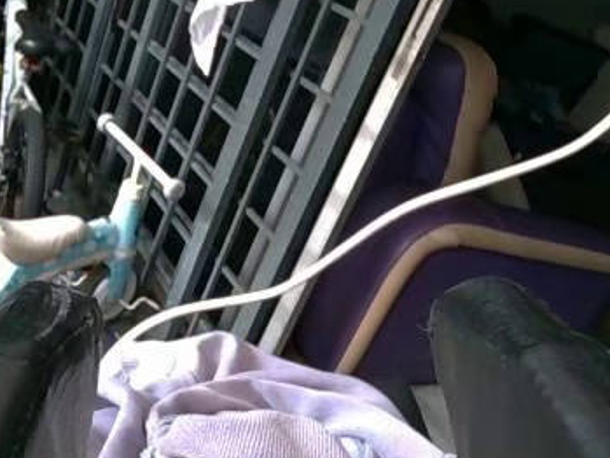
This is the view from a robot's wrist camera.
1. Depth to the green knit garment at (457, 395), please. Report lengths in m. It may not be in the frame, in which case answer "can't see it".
can't see it
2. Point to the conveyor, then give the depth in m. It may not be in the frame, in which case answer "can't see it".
can't see it
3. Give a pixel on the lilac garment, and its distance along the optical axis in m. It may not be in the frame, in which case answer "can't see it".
(275, 448), 0.25 meters
